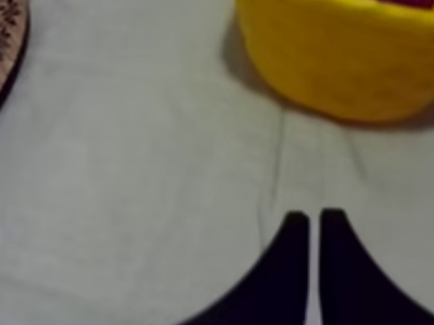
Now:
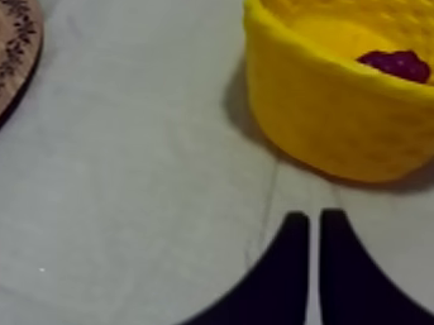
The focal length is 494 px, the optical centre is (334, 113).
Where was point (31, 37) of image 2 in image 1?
[16, 18]
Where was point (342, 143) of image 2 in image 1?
[347, 83]
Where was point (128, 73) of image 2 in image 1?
[119, 39]
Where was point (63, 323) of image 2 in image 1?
[78, 309]
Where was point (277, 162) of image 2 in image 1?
[283, 111]
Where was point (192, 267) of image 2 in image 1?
[204, 233]
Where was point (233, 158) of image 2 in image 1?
[236, 112]
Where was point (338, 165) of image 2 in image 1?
[347, 106]
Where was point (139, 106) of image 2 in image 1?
[134, 71]
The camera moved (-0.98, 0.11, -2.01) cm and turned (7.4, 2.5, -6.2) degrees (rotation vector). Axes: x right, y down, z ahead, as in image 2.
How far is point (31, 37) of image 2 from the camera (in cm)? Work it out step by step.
Same point in image 1: (16, 18)
Lens distortion: too large to triangulate
Estimated depth: about 33.1 cm
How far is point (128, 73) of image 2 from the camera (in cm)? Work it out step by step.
Same point in image 1: (119, 39)
Lens distortion: too large to triangulate
Estimated depth: about 35.3 cm
